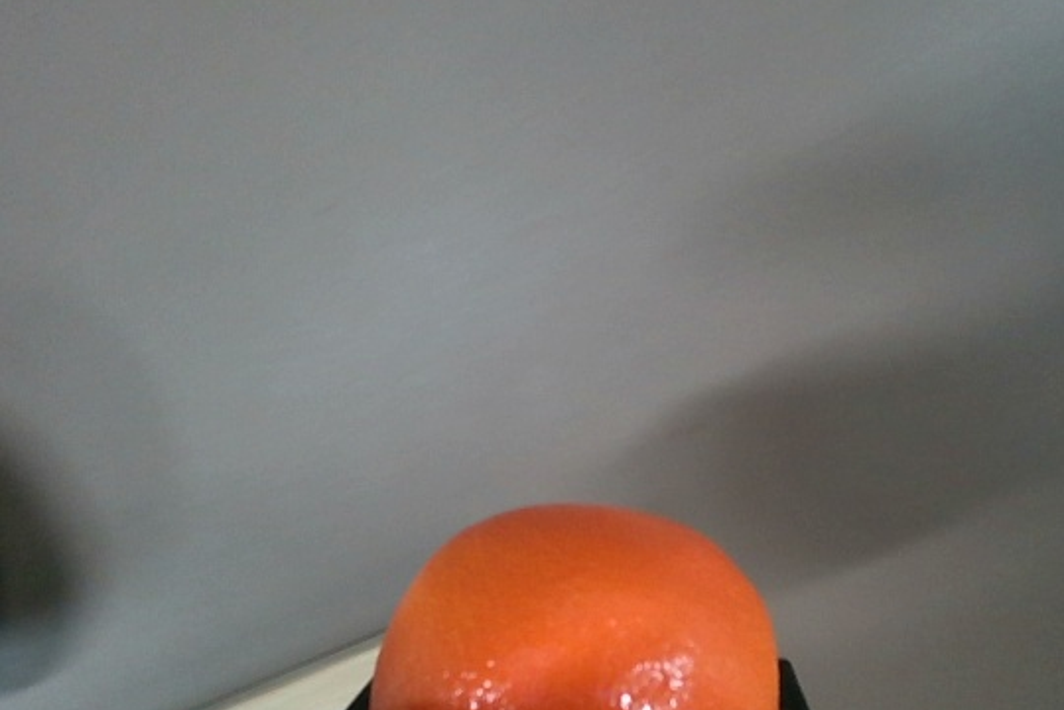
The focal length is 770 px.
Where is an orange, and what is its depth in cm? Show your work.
Pixel: (576, 685)
Edges: (371, 698), (777, 698)
Span in pixels = 777 - 371 = 406 px
True span ≈ 6.7 cm
Distance = focal length × true span / span in pixels = 770 × 6.7 / 406 = 12.7 cm
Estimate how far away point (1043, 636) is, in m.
0.271
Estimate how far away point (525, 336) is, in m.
0.265
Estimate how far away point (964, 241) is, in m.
0.243
